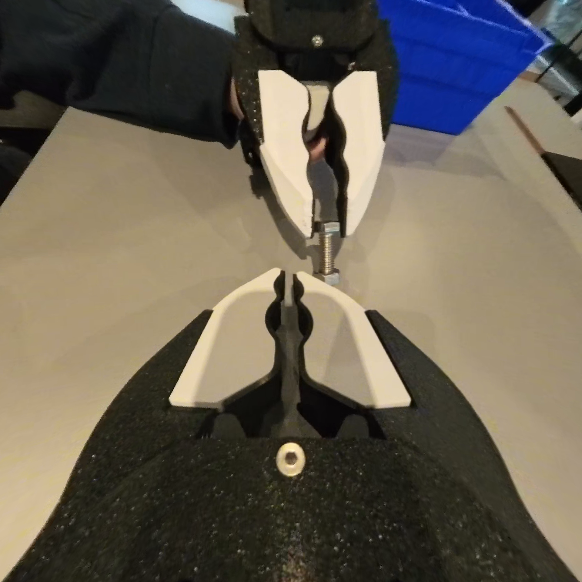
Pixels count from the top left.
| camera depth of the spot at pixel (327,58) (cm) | 13.9 |
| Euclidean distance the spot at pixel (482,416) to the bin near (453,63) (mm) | 336 |
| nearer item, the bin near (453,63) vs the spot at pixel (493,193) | bin near (453,63) |
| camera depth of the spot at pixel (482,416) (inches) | 6.4 |
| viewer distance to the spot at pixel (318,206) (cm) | 21.9 |
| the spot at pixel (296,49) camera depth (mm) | 133 |
